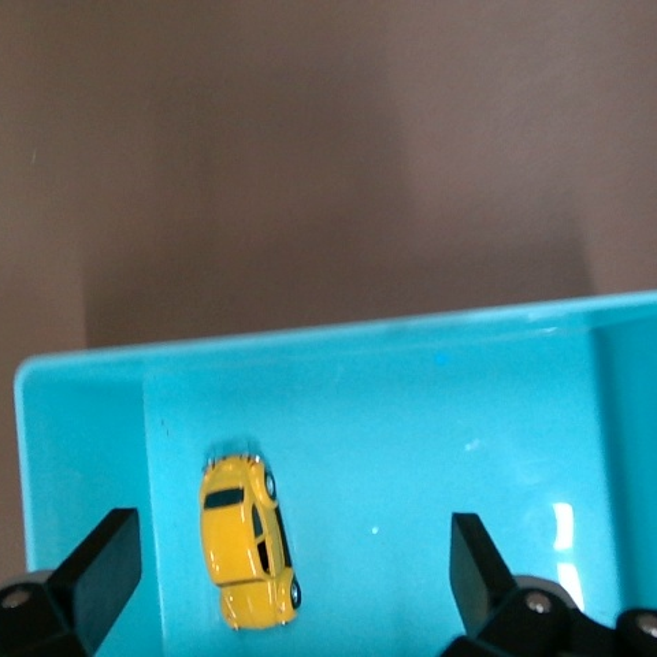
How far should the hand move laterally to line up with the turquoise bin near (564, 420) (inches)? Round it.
6 in to the right, approximately.
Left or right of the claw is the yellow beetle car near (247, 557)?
Easy: left.
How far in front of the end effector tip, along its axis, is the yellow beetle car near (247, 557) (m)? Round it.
Something like 0.14 m.
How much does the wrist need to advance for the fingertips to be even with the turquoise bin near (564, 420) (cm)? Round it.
That'd be 14 cm.
